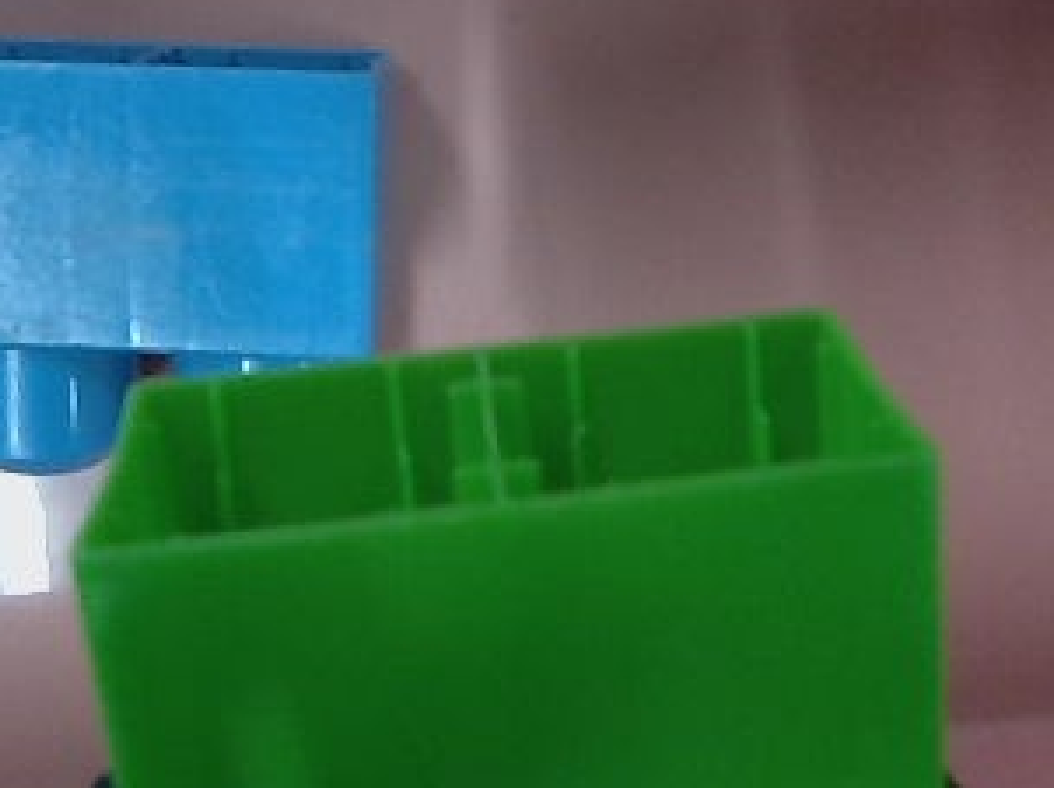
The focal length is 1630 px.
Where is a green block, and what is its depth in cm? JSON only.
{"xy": [484, 642], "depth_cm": 11.6}
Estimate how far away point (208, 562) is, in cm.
11.3
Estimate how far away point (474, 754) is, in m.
0.118
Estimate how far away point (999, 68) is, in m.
0.236
